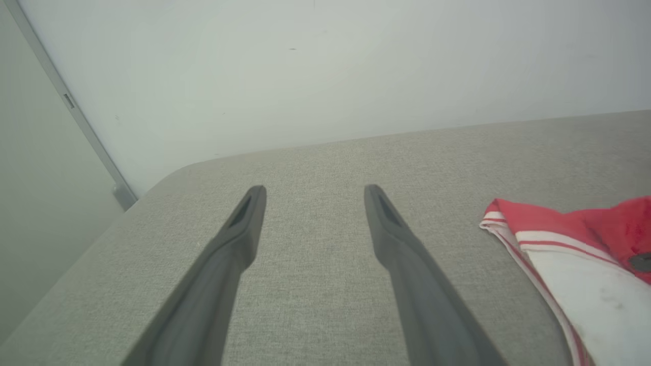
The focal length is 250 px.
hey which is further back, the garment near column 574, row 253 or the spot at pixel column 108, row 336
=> The spot at pixel column 108, row 336.
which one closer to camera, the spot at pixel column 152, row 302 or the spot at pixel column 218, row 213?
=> The spot at pixel column 152, row 302.
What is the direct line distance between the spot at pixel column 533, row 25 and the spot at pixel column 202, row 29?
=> Approx. 27.8 inches.
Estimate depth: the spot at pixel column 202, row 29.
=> Approx. 21.1 inches.
